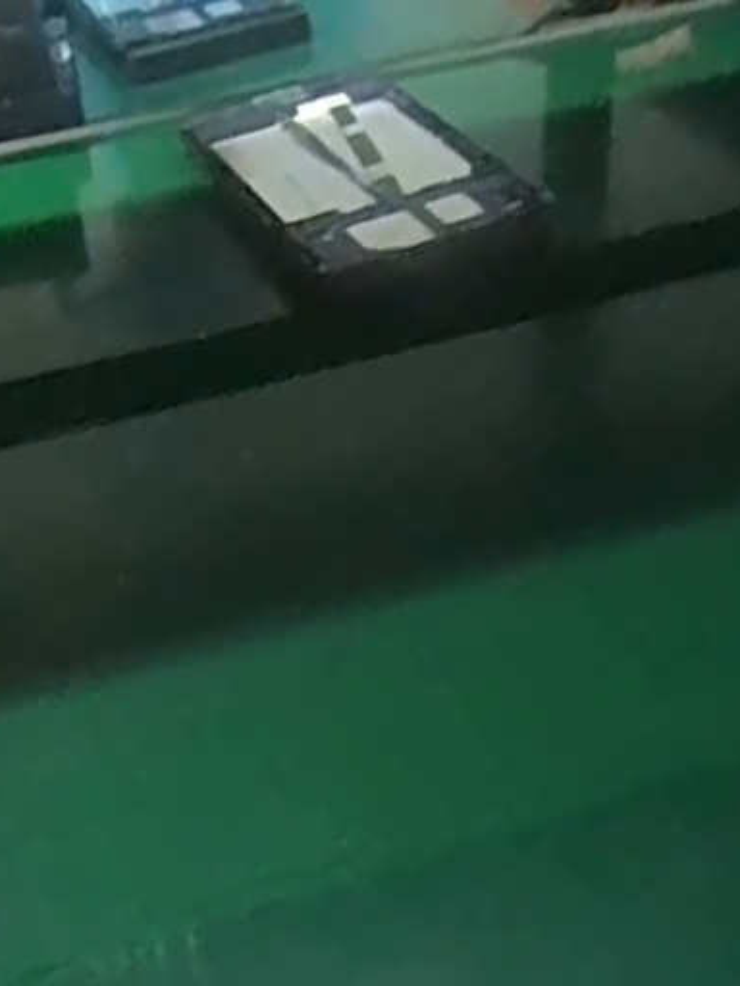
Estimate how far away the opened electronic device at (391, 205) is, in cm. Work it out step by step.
Endpoints: (185, 130), (550, 241)
Real span ≈ 25.1 cm
Apparent span = √((550 − 185)² + (241 − 130)²) = 382 px
Focal length ≈ 1240 px
Distance from the camera = focal length × real span ÷ apparent span = 1240 × 25.1 ÷ 382 = 81.5 cm
